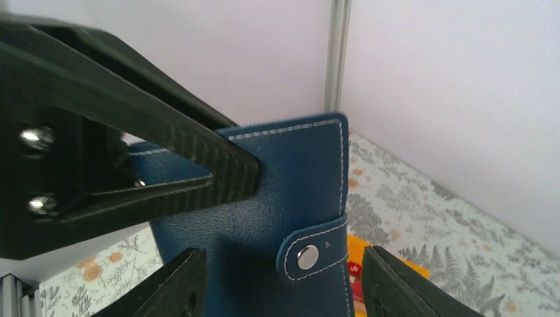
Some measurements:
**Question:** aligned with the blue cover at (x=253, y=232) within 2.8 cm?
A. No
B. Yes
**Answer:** B

